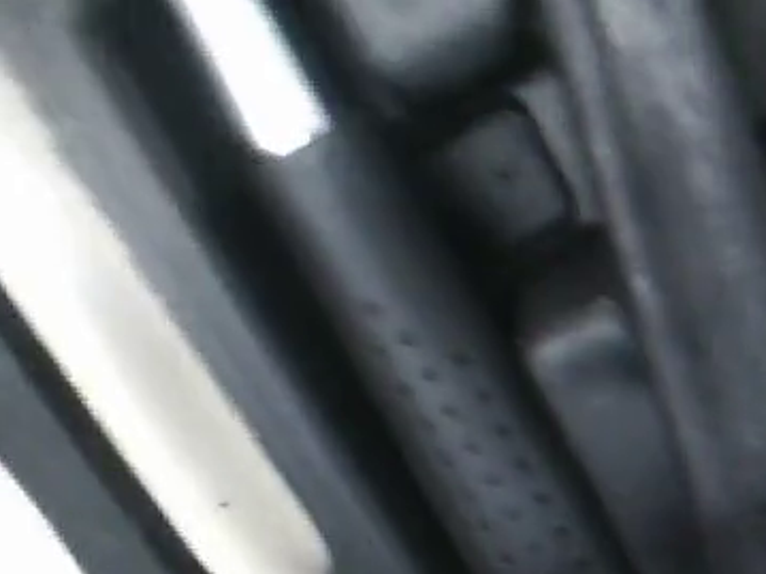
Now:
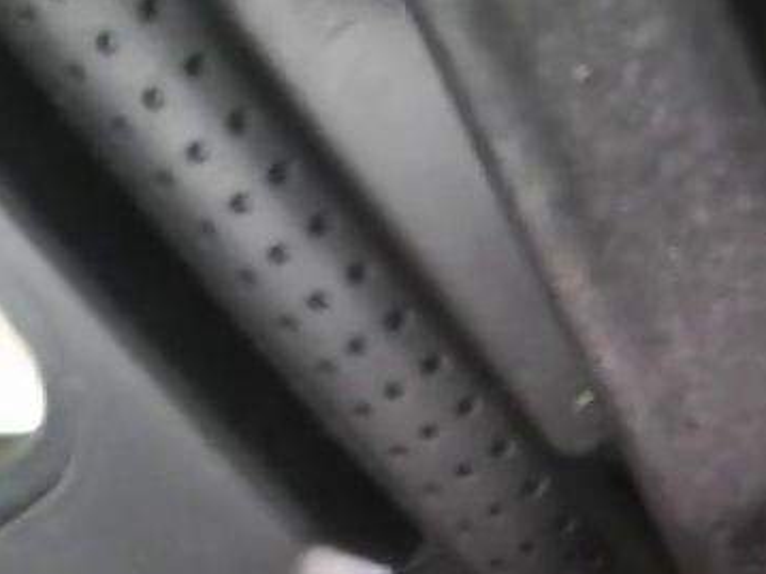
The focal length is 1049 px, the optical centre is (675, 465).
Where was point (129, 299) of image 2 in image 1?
[397, 522]
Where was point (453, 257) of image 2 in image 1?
[633, 517]
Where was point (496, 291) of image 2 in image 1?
[658, 541]
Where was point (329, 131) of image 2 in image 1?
[566, 434]
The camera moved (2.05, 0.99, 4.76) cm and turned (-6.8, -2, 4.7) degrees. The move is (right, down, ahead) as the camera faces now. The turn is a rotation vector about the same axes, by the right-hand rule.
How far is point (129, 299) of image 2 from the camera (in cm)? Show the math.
Match in image 1: (397, 522)
Lens distortion: small
Corrected for the turn = (397, 522) rotated by (6.8, 2, -4.7) degrees = (436, 418)
Shift in x = 436 - 129 = 307 px
Pixels from centre = 436 - 675 = -239 px
Depth = (focal length · move right - pixels from centre · move ahead) / shift = (1049 · 2.05 - (-239) · 4.76) / 307 = (2150.45 - (-1137.64)) / 307 = 3288.09 / 307 = 10.7 cm
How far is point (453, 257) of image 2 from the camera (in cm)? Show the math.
Match in image 1: (633, 517)
Lens distortion: small
Corrected for the turn = (633, 517) rotated by (6.8, 2, -4.7) degrees = (669, 394)
Shift in x = 669 - 453 = 216 px
Pixels from centre = 669 - 675 = -6 px
Depth = (focal length · move right - pixels from centre · move ahead) / shift = (1049 · 2.05 - (-6) · 4.76) / 216 = (2150.45 - (-28.56)) / 216 = 2179.01 / 216 = 10.1 cm
